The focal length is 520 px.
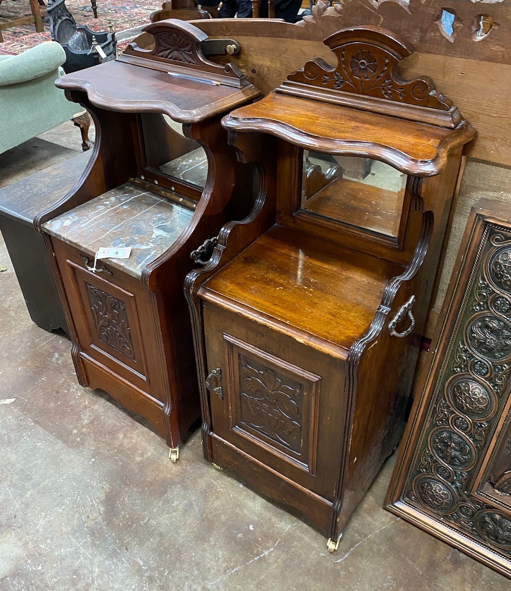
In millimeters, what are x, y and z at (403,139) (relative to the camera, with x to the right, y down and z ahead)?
(355, -374, 1254)

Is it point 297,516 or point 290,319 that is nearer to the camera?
point 290,319

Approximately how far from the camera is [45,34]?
25.5ft

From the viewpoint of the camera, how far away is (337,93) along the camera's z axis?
56.9 inches

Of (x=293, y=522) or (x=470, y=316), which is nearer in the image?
(x=470, y=316)

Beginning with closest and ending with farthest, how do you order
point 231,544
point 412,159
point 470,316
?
point 412,159, point 470,316, point 231,544

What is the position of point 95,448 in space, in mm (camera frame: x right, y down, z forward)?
(-654, 623, 2137)

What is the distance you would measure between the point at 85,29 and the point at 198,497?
4815 mm

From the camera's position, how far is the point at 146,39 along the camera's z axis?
6.16ft

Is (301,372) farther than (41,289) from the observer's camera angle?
No

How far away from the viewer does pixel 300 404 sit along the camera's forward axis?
1550 millimetres

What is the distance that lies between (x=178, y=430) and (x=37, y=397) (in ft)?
2.49

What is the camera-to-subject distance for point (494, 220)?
50.7 inches

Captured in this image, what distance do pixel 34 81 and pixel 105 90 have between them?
2.79 meters

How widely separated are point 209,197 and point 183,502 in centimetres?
112

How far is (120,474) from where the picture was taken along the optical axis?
2.04m

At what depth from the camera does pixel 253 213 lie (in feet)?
5.55

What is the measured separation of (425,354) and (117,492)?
1268mm

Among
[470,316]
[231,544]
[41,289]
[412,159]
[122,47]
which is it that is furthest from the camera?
[122,47]

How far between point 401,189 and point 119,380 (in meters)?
1.33

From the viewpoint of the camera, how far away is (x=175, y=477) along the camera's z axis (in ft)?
6.67

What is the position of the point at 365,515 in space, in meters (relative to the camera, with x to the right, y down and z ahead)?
(0.40, 0.79, 1.88)

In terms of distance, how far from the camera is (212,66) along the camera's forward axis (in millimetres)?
1639
